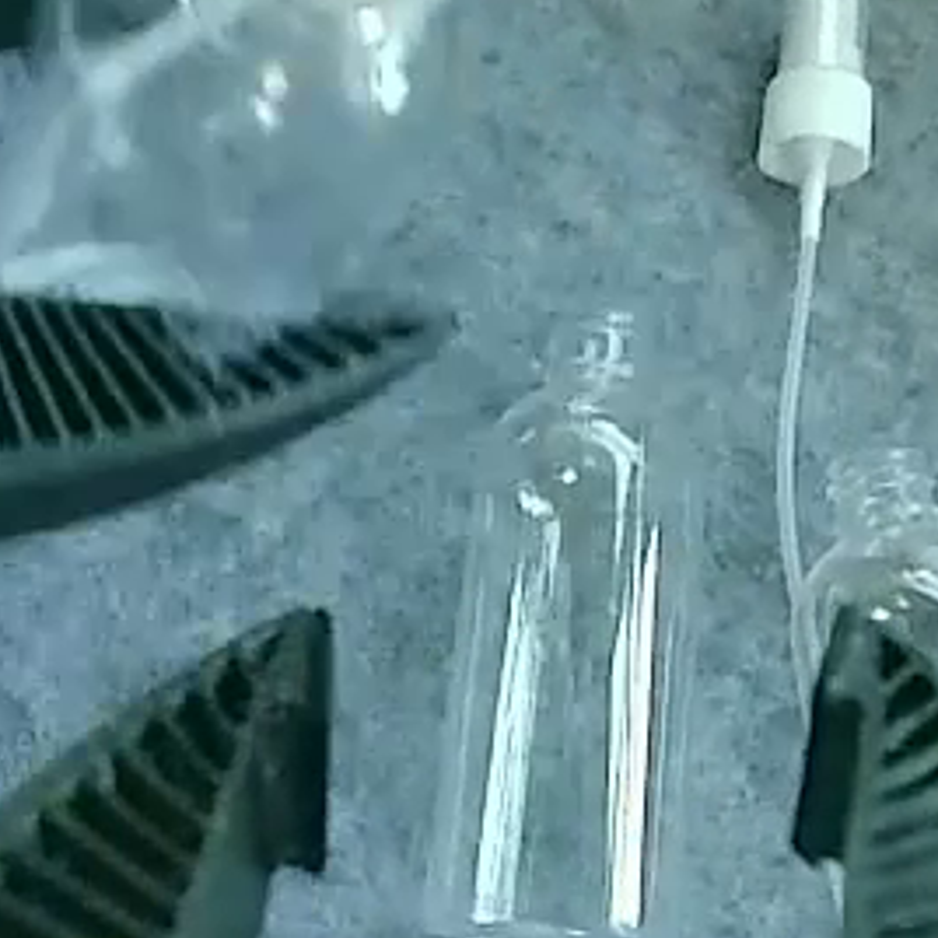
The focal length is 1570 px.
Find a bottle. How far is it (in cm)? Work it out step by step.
Position in the image: (558, 768)
Edge pixels: (458, 617), (684, 644)
Size in the image = sqrt((684 - 458)**2 + (644 - 617)**2) = 228 px
Real size ~ 4.3 cm
Distance = focal length * real size / size in the image = 1570 * 4.3 / 228 = 29.6 cm
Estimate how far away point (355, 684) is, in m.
0.283
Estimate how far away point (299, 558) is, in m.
0.289
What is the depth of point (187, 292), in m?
0.161
